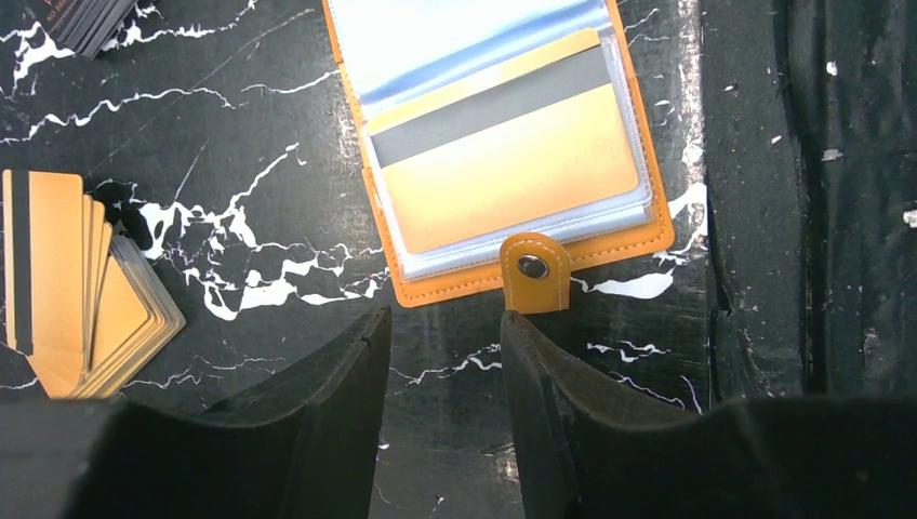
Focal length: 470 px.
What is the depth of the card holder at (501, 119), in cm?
16.5
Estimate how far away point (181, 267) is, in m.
0.225
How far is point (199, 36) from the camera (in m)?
0.211
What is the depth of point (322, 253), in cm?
20.1
